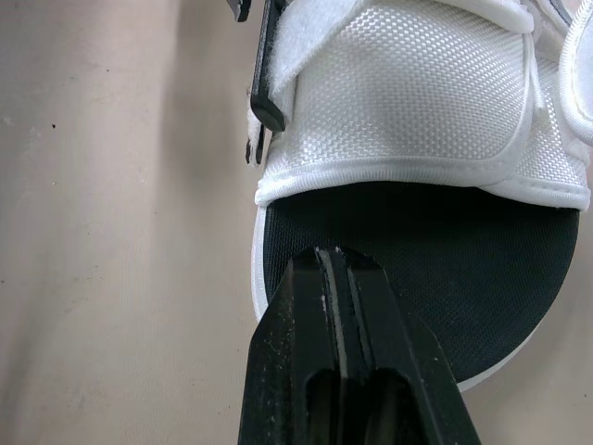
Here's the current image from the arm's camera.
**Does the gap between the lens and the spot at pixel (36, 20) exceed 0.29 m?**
no

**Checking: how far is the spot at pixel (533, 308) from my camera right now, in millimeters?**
105 mm

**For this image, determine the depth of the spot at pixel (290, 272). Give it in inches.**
2.8 in

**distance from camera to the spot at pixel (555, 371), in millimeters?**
108 mm

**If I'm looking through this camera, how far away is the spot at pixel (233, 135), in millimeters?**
145 mm

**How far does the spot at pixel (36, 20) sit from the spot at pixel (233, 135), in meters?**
0.109 m

